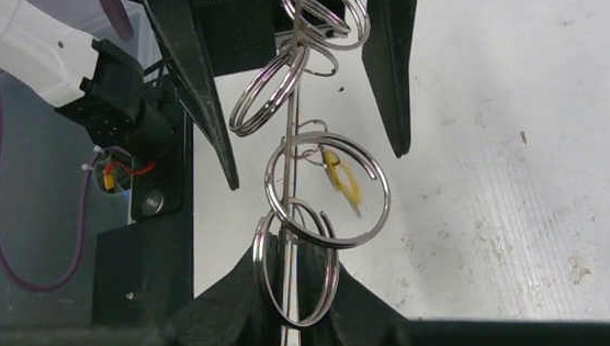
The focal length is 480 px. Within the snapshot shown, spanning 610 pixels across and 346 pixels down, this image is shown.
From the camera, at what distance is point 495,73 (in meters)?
0.46

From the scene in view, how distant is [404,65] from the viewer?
224 mm

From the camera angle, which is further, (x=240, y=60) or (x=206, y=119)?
(x=240, y=60)

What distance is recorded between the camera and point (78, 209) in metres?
0.61

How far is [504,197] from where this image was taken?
40.9 cm

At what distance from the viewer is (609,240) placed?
14.35 inches

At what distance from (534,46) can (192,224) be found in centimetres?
39.1

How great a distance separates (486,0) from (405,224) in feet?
0.83

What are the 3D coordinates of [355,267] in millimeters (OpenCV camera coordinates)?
(45, 86, 434)

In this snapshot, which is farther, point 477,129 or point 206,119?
point 477,129

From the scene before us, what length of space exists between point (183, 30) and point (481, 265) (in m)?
0.31

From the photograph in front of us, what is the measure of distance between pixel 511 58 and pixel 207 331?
0.46 m

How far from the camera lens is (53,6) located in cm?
68.5

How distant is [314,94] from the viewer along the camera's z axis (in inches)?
21.03

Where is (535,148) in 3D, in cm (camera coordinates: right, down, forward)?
(20.1, -2.2, 41.6)

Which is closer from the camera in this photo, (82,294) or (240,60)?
(240,60)

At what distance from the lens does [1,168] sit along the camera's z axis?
2.325 ft
